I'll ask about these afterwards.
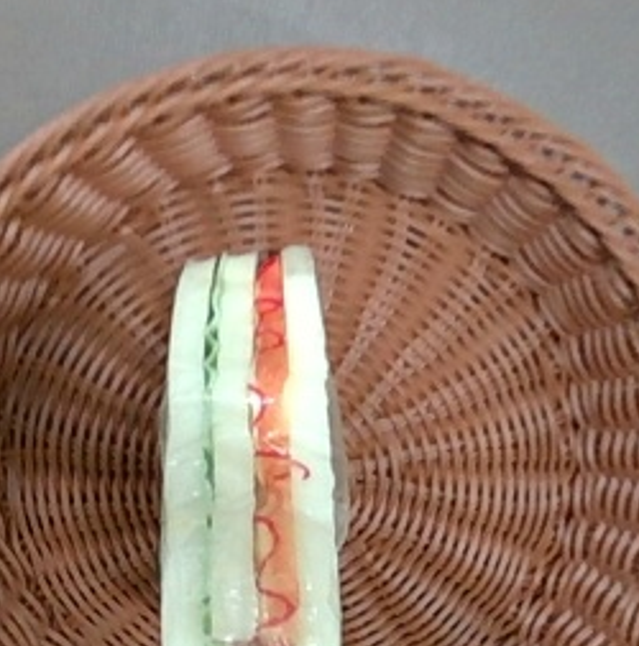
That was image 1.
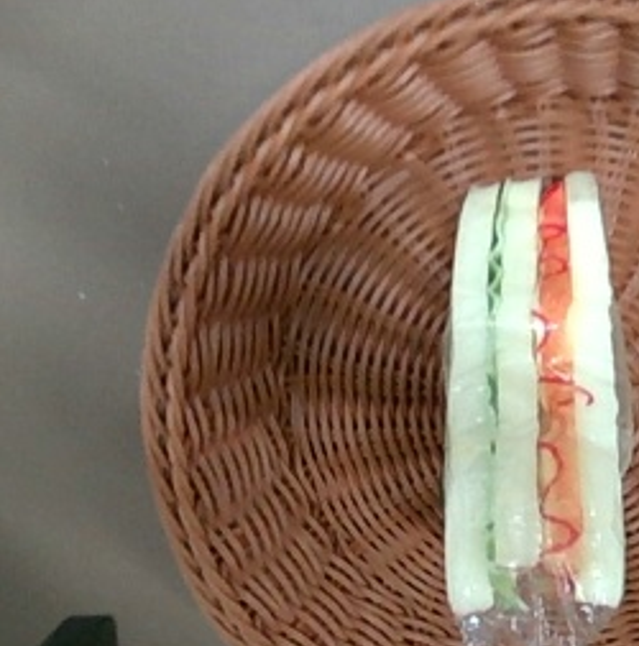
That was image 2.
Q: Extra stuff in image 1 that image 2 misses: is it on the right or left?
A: right
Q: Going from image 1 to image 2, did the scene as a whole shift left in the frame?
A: no
